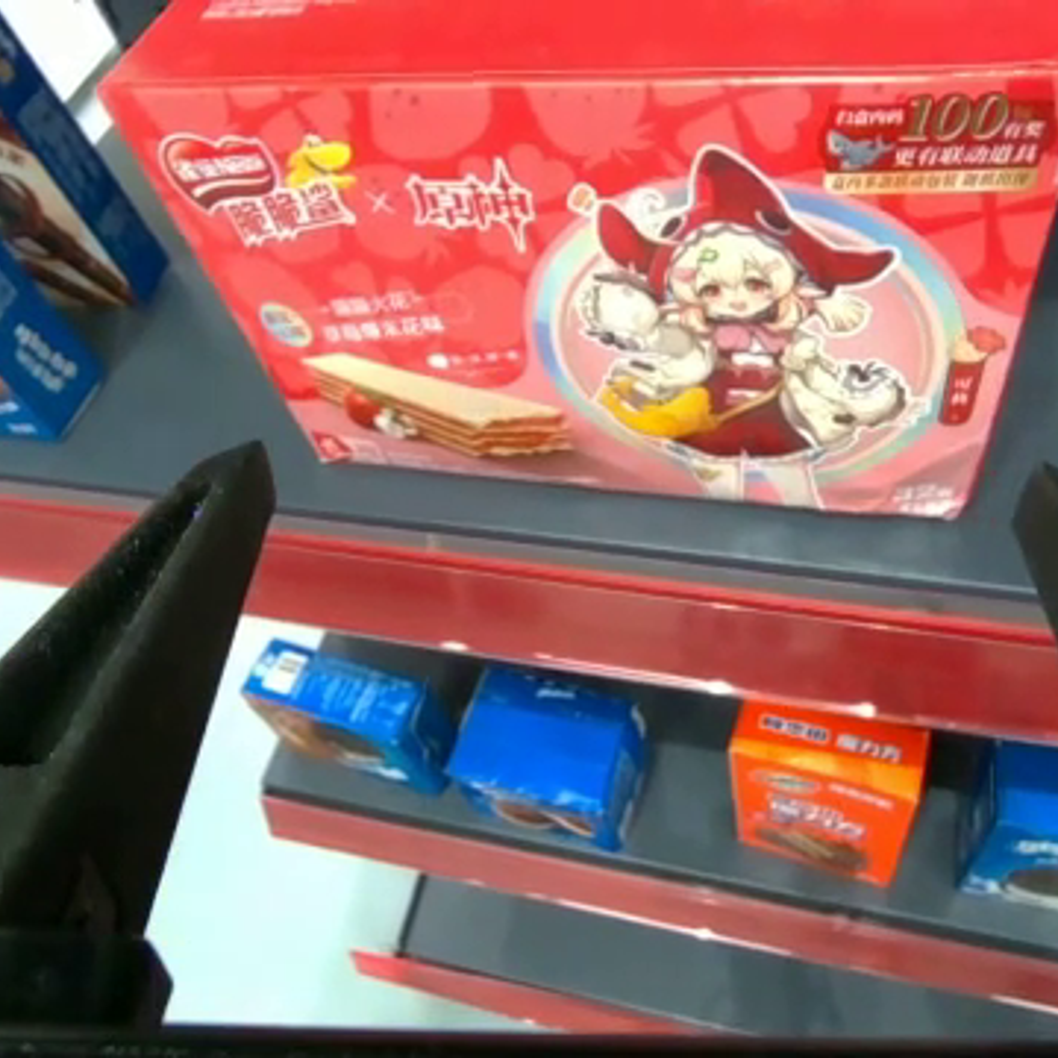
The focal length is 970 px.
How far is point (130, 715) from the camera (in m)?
0.089
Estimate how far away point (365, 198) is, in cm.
24.2
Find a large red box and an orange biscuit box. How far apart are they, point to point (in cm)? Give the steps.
Large red box: pixel (615, 239), depth ≈ 23.2 cm
Orange biscuit box: pixel (824, 765), depth ≈ 52.2 cm
Gap across the image ≈ 23.1 cm
Depth gap = 52.2 − 23.2 = 29.0 cm
Straight-line distance = √(gap across the image² + depth gap²) = √(23.1² + 29.0²) = 37.1 cm
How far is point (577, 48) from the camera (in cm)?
20.8
